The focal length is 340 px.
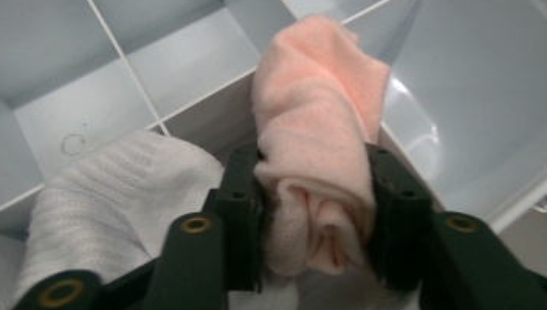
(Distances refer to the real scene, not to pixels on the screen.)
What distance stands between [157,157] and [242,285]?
0.138 feet

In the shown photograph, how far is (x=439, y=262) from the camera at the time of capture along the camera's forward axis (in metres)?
0.063

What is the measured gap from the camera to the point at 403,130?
168 mm

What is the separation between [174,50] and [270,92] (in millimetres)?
103

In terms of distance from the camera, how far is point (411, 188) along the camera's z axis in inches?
2.94

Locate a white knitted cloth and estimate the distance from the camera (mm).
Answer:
(112, 199), 92 mm

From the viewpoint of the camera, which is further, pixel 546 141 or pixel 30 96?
pixel 30 96

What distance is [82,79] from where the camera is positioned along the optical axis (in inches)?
6.69

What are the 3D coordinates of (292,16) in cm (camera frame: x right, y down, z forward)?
(0.7, -5.1, 12.3)

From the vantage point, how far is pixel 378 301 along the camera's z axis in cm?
7.5

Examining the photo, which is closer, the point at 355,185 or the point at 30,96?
the point at 355,185

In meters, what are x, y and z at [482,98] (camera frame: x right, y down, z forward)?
(0.087, -0.024, 0.139)

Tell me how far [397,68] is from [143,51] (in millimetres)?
134

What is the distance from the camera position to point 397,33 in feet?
0.531

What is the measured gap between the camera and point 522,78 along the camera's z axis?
4.67 inches

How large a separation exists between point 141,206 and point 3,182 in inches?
2.73

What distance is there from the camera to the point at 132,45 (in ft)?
0.577

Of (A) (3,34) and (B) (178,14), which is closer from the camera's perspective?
(A) (3,34)

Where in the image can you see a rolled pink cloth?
(318, 144)
